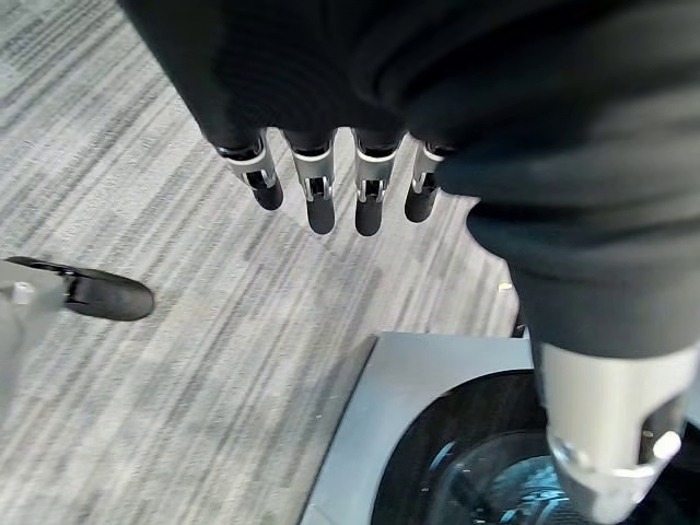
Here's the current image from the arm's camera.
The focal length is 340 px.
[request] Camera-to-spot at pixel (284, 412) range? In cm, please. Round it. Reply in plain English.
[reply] Depth: 63 centimetres.
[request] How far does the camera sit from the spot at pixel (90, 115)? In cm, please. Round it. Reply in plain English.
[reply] The spot at pixel (90, 115) sits about 49 centimetres away.
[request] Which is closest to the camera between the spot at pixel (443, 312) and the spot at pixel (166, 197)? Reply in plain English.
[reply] The spot at pixel (166, 197) is in front.
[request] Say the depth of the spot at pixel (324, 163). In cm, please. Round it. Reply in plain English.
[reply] Somewhere near 14 centimetres.
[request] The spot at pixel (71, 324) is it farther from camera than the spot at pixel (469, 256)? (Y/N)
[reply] N
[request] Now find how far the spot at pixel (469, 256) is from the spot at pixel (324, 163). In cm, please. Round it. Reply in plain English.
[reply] Somewhere around 88 centimetres.
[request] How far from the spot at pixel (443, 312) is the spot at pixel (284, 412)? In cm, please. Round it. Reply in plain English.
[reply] Estimated: 47 centimetres.
